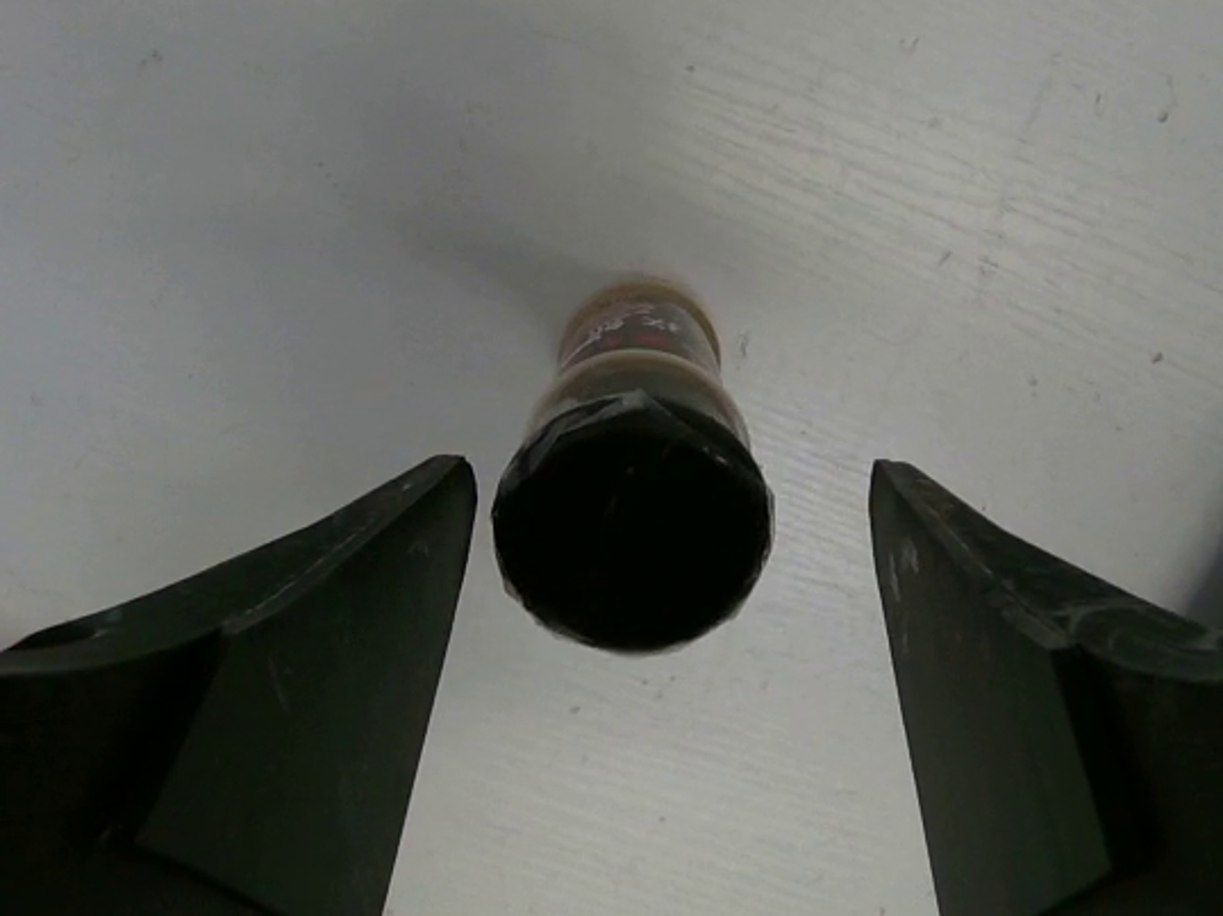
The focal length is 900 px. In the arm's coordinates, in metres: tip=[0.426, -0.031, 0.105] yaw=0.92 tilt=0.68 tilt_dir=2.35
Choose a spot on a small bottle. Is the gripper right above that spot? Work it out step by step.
Small bottle: pixel (633, 505)
Going straight down, the gripper lands at: (666, 479)
Gap right in the image ~ -0.007 m
Gap up in the image ~ 0.004 m
Image right, in the arm's axes = (cos(yaw), sin(yaw)) = (cos(0.92), sin(0.92)) = (0.606, 0.796)
Image up, in the arm's axes = (-sin(yaw), cos(yaw)) = (-0.796, 0.606)
Move = gap right * image right + gap up * image up = -0.007 * (0.606, 0.796) + 0.004 * (-0.796, 0.606) = (-0.007, -0.003) m
Target = tip + move = (0.426, -0.031) + (-0.007, -0.003) = (0.419, -0.034) m
Length of the move = sqrt((-0.007)**2 + (-0.003)**2) = 0.008 m
Lined up (within 0.02 m)? 0.008 < 0.02, so yes
